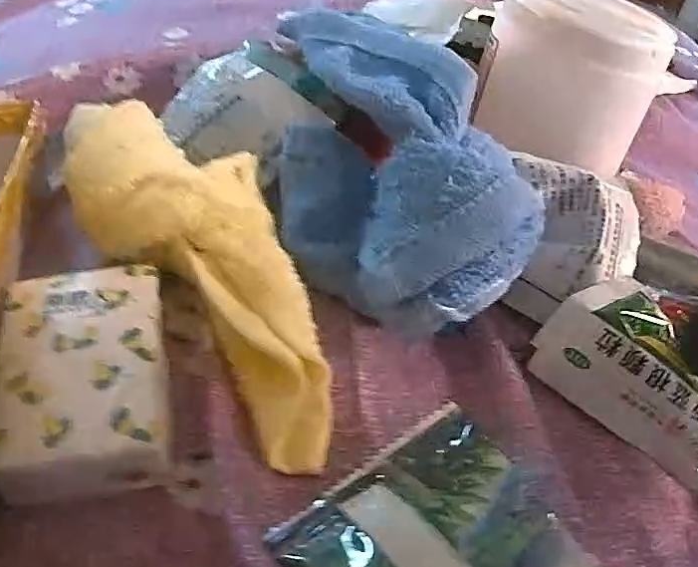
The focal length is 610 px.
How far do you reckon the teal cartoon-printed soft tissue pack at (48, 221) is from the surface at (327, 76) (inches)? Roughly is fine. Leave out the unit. Not found
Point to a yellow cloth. (232, 276)
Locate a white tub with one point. (576, 67)
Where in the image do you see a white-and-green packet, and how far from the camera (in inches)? (635, 376), 7 inches
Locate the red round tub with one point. Not in view
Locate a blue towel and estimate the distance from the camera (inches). (411, 196), 8 inches
